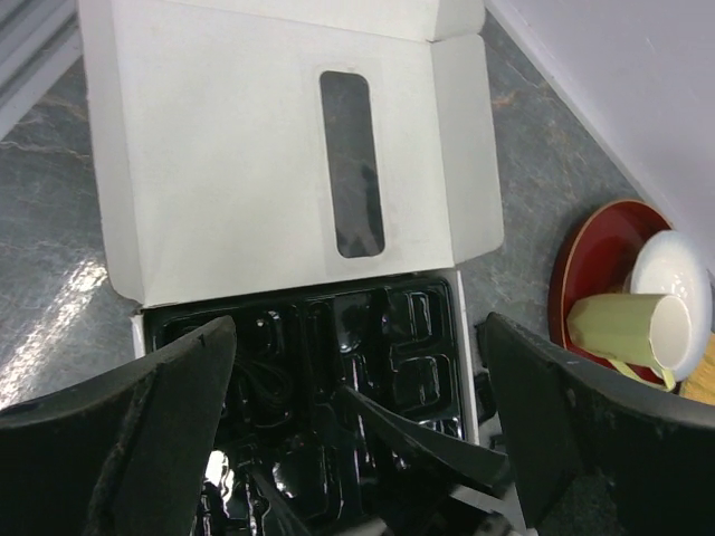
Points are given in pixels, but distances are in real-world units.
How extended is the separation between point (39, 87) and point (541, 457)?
0.38 metres

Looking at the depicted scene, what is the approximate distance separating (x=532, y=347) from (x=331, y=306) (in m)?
0.26

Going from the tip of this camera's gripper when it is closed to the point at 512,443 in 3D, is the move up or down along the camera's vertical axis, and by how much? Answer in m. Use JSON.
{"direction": "down", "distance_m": 0.031}

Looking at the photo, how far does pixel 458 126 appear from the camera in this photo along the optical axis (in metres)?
0.38

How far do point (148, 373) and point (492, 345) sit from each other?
100mm

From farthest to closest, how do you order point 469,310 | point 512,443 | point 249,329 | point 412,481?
point 469,310 > point 249,329 > point 412,481 > point 512,443

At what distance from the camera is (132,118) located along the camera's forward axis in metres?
0.28

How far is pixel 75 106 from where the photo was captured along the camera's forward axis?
0.32 meters

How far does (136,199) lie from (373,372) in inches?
9.14

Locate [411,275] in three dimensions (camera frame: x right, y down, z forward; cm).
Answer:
(4.3, 0.5, 39.4)

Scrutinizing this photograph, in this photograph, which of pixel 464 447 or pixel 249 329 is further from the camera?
pixel 249 329

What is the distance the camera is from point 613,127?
60.5cm

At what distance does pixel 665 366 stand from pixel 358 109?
1.356ft

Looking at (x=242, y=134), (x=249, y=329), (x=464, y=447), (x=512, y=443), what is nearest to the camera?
(x=512, y=443)

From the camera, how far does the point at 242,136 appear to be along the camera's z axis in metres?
0.31

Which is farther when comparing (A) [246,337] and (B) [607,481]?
(A) [246,337]

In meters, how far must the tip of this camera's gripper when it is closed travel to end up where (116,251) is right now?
0.17

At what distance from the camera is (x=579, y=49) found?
1.757 ft

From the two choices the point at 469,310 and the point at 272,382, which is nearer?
the point at 272,382

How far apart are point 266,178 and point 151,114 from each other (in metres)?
0.09

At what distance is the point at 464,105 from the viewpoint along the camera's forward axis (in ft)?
1.23

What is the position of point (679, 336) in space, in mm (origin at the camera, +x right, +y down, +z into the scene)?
(346, 73, 474)

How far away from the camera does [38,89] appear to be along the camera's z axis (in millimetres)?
309

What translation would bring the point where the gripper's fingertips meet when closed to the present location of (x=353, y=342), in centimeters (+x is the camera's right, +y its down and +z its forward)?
(-0.7, 4.3, 22.5)

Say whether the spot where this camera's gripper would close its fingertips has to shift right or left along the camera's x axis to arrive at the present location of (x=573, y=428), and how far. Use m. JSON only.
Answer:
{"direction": "right", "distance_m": 0.044}

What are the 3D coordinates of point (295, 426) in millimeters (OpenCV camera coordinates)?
(-54, 123, 344)

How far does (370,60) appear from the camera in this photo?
14.38 inches
